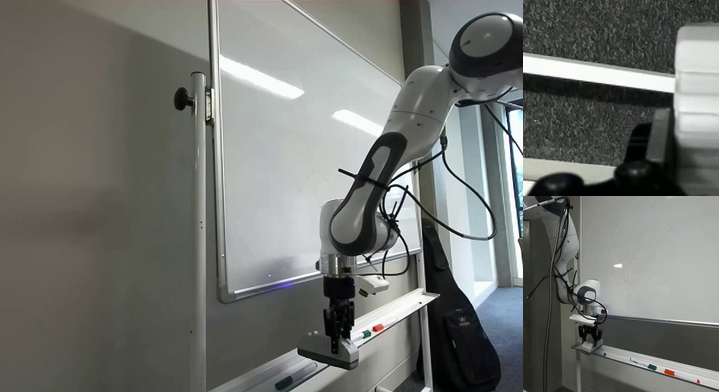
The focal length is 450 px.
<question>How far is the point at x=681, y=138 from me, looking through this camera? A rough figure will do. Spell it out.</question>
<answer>one hundred fifty-five millimetres</answer>
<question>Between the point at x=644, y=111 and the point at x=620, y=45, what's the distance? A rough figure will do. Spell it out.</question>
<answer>one hundred forty-nine millimetres</answer>
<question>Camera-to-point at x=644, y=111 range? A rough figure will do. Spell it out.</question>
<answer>nine hundred sixty-one millimetres</answer>
